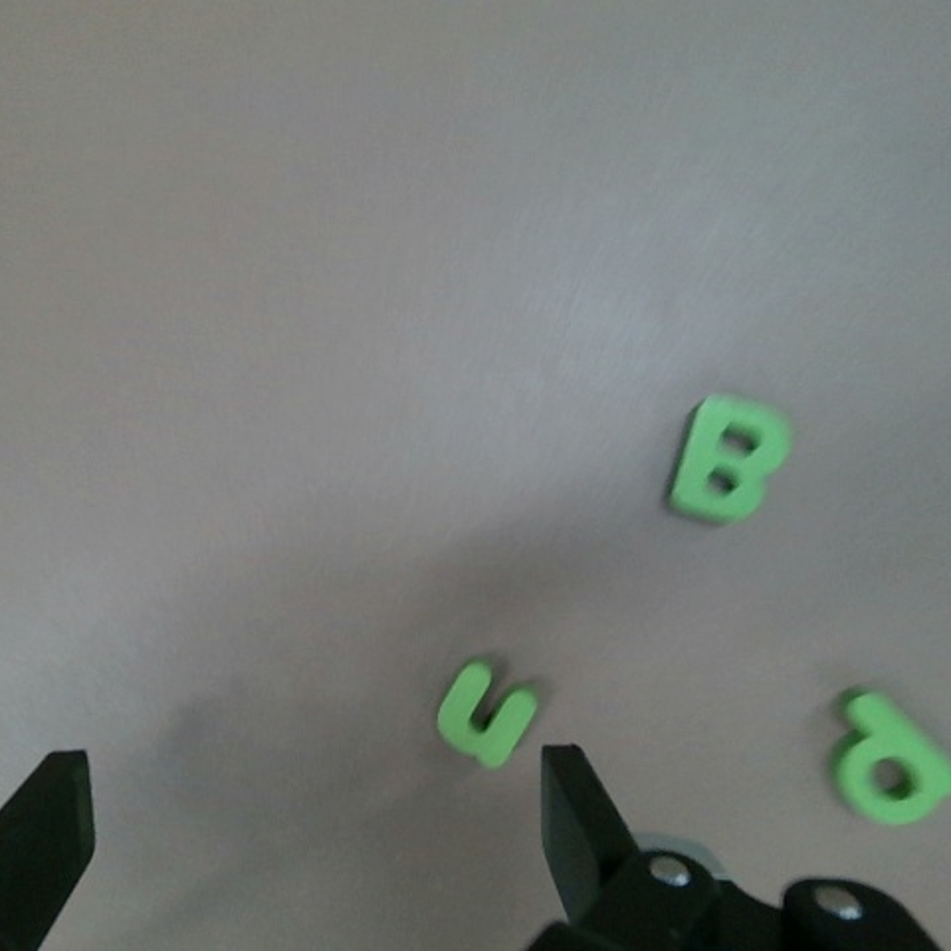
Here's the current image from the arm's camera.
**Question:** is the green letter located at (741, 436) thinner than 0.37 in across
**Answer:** no

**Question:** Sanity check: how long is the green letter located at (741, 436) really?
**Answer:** 3 cm

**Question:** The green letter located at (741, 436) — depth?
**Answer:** 17 cm

